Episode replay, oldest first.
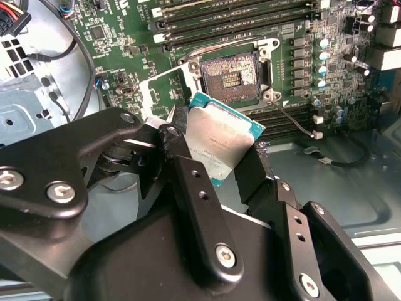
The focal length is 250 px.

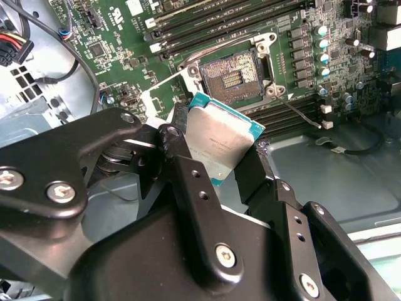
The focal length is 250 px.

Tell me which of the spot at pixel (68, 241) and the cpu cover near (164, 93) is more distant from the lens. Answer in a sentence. As for the spot at pixel (68, 241) and the cpu cover near (164, 93), the farther away is the cpu cover near (164, 93).
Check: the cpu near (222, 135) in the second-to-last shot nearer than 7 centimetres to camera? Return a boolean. False
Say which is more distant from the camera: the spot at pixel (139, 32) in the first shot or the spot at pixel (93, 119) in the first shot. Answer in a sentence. Measured from the camera, the farther of the spot at pixel (139, 32) in the first shot and the spot at pixel (93, 119) in the first shot is the spot at pixel (139, 32) in the first shot.
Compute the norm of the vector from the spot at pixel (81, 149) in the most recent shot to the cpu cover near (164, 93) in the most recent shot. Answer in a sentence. The vector from the spot at pixel (81, 149) in the most recent shot to the cpu cover near (164, 93) in the most recent shot has a length of 20.3 centimetres.
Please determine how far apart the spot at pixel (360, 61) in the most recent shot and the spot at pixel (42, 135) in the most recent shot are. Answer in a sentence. A string stretched from the spot at pixel (360, 61) in the most recent shot to the spot at pixel (42, 135) in the most recent shot would measure 29.0 centimetres.
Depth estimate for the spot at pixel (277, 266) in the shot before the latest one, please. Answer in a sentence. Seen from the camera, the spot at pixel (277, 266) in the shot before the latest one lies at a depth of 7.5 centimetres.
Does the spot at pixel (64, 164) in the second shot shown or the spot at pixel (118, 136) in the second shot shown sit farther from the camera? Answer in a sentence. From the camera's viewpoint, the farther of the spot at pixel (64, 164) in the second shot shown and the spot at pixel (118, 136) in the second shot shown is the spot at pixel (118, 136) in the second shot shown.
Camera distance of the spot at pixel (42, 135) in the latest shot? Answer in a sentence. The spot at pixel (42, 135) in the latest shot lies at roughly 7.6 centimetres from the camera.
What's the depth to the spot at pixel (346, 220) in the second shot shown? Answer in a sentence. Along the camera's viewing axis, the spot at pixel (346, 220) in the second shot shown is 19.5 centimetres out.
